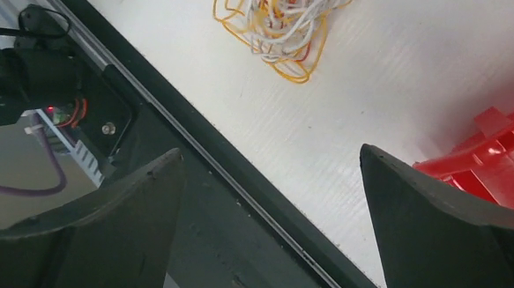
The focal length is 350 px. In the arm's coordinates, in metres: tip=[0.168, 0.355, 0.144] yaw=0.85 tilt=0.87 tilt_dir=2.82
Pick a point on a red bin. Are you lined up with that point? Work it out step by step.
Red bin: at (513, 152)
Spot straight below the gripper: (346, 120)
Gap right in the picture ≈ 0.099 m
Gap up in the picture ≈ -0.004 m
Picture right, in the arm's axes = (cos(yaw), sin(yaw)) = (cos(0.85), sin(0.85)) = (0.660, 0.751)
Picture up, in the arm's axes = (-sin(yaw), cos(yaw)) = (-0.751, 0.660)
Move = gap right × picture right + gap up × picture up = 0.099 × (0.660, 0.751) + (-0.004) × (-0.751, 0.660) = (0.068, 0.072) m
Target = tip + move = (0.168, 0.355) + (0.068, 0.072) = (0.236, 0.427) m
Distance to move = √(0.068² + 0.072²) = 0.099 m
Lined up (within 0.02 m)? 0.099 ≥ 0.02, so no
